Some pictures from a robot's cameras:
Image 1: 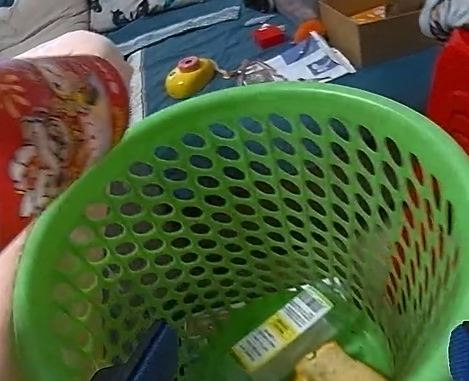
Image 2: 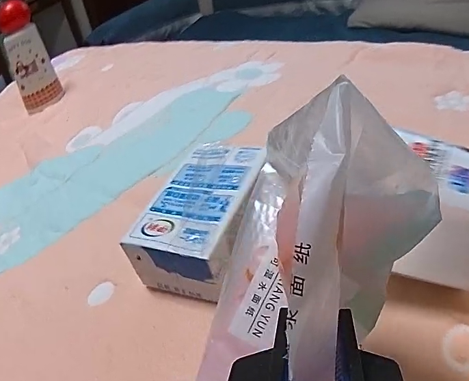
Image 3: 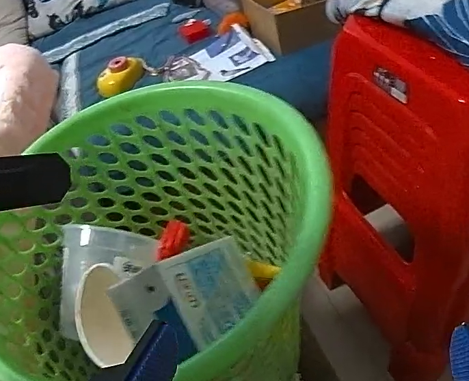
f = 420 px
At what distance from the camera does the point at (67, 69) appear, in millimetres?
1223 millimetres
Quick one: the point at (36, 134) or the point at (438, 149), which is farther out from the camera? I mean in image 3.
the point at (36, 134)
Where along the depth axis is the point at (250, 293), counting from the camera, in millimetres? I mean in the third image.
290 millimetres
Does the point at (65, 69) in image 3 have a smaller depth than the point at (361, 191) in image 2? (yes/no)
no
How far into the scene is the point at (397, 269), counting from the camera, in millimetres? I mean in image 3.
569 millimetres
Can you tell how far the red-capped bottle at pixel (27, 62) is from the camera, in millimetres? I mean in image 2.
605 millimetres
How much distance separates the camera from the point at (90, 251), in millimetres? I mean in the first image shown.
282 millimetres
